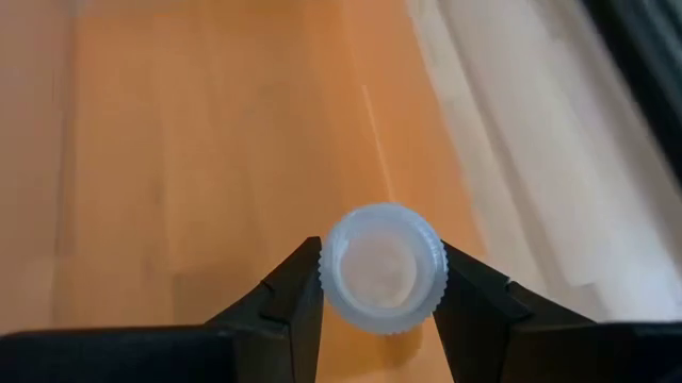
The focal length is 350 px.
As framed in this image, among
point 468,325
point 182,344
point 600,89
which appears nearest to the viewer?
point 182,344

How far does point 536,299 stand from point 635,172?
0.621 ft

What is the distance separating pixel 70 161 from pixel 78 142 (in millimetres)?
12

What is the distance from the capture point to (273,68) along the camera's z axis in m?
0.208

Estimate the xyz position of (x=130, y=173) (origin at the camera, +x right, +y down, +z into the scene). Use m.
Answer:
(-0.115, -0.010, 0.183)

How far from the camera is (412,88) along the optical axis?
0.209 m

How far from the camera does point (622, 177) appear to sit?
0.198 meters

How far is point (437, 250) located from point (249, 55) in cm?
17.6

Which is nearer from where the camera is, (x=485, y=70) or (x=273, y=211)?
(x=273, y=211)

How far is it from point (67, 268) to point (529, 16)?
12.23 inches

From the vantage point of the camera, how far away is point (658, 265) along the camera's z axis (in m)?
0.182

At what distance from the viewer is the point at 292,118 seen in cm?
19.8

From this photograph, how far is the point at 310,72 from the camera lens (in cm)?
20.8

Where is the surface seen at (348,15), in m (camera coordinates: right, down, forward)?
(0.001, -0.115, 0.224)

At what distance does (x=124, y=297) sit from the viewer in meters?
0.162

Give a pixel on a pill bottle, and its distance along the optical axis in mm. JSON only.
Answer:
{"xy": [383, 269], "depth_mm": 86}

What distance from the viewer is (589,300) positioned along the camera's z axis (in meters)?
0.174

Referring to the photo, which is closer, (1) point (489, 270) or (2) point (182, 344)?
(2) point (182, 344)
